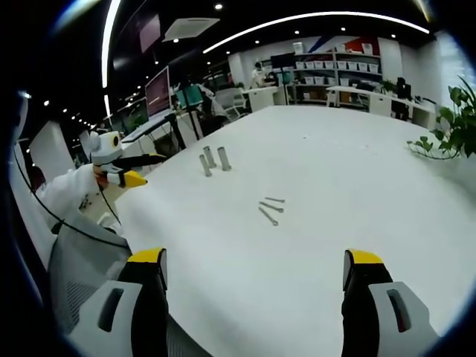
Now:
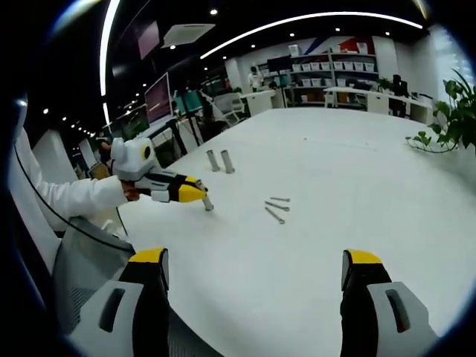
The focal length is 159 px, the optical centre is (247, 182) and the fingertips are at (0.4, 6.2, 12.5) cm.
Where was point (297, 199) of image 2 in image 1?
[293, 200]
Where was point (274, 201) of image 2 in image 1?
[269, 202]
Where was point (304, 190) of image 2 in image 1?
[300, 190]
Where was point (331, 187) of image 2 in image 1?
[328, 189]
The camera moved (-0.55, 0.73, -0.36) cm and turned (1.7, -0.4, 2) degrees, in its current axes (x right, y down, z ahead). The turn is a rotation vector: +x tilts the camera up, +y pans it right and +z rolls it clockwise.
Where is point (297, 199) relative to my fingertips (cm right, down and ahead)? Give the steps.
In image 1: (293, 200)
Lens distortion: small
Corrected for the turn = (293, 200) rotated by (-1.7, 0.4, -2) degrees = (295, 203)
Shift in y = 203 - 199 = 4 px, too small to triangulate
Estimated depth ≈ 29.1 cm
Right of the camera ≈ 9.6 cm
Down from the camera ≈ 3.3 cm
Offset = (right, down, depth) - fingertips = (9.6, 3.3, 29.1) - (0.4, 6.2, 12.5) = (9.2, -2.9, 16.6) cm
Between the fingers? no
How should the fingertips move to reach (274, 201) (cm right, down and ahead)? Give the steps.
In image 1: (269, 202)
Lens distortion: small
Corrected for the turn = (269, 202) rotated by (-1.7, 0.4, -2) degrees = (271, 206)
Shift in y = 206 - 201 = 5 px, too small to triangulate
Estimated depth ≈ 30.4 cm
Right of the camera ≈ 5.3 cm
Down from the camera ≈ 3.7 cm
Offset = (right, down, depth) - fingertips = (5.3, 3.7, 30.4) - (0.4, 6.2, 12.5) = (4.9, -2.5, 17.9) cm
Between the fingers? no
